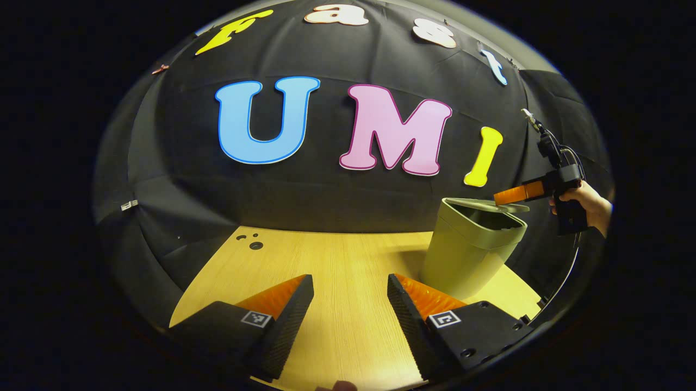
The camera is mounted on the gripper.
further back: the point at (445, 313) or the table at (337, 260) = The table at (337, 260)
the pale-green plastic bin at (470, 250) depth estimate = 28.3 cm
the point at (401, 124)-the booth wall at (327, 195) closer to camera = The point at (401, 124)
